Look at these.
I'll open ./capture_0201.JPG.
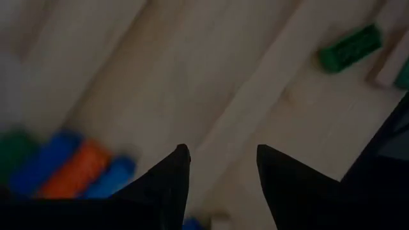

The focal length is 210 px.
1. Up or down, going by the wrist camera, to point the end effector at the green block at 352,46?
up
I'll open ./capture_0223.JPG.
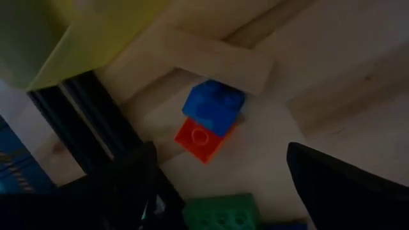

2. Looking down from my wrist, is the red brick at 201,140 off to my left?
yes
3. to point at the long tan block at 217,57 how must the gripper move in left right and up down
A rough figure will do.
left by 0 centimetres / up by 5 centimetres
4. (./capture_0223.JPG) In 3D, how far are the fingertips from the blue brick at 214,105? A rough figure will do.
~3 centimetres
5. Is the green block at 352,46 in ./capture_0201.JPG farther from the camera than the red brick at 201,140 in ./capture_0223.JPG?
yes
